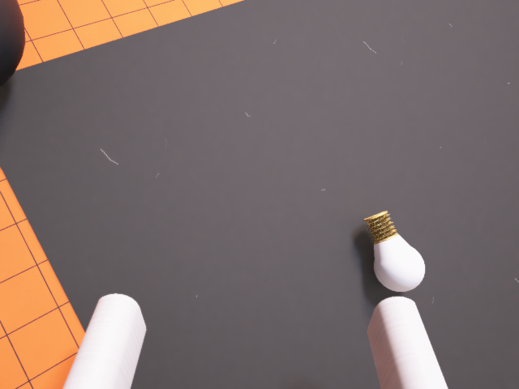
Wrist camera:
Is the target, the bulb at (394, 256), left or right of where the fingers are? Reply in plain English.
From the hand's current position, the bulb at (394, 256) is to the right.
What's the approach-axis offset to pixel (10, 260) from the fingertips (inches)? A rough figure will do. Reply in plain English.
The gripper's remaining advance to be level with pixel (10, 260) is 1 inch.
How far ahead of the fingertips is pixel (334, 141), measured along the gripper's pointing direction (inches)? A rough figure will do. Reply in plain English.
The forward offset of pixel (334, 141) from the gripper's fingertips along the gripper's pointing direction is 4 inches.
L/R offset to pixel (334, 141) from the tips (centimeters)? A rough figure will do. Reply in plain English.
The TCP must translate sideways to align with pixel (334, 141), by 4 centimeters to the right.
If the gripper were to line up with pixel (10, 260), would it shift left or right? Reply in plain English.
Measured against the claw, pixel (10, 260) lies left.
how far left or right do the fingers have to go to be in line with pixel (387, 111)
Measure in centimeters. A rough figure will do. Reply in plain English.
To line the gripper up with pixel (387, 111), it needs to move 7 centimeters to the right.
